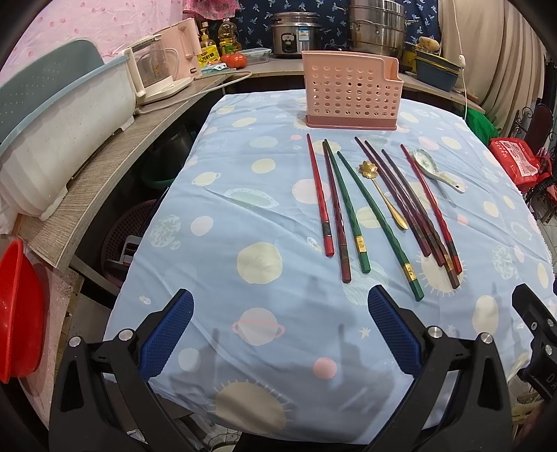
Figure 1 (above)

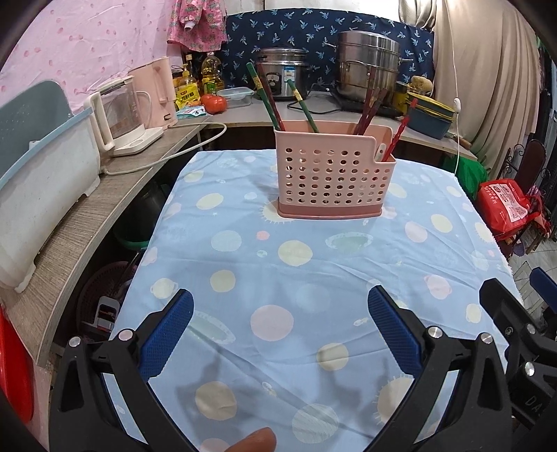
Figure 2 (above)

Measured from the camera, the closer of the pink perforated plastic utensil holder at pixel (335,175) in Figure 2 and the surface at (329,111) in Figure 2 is the pink perforated plastic utensil holder at pixel (335,175) in Figure 2.
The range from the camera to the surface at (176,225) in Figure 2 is 34.6 cm.
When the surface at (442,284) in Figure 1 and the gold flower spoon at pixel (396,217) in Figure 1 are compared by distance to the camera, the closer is the surface at (442,284) in Figure 1.
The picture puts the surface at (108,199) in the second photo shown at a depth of 31.3 cm.
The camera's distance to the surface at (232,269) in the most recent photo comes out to 28.3 cm.
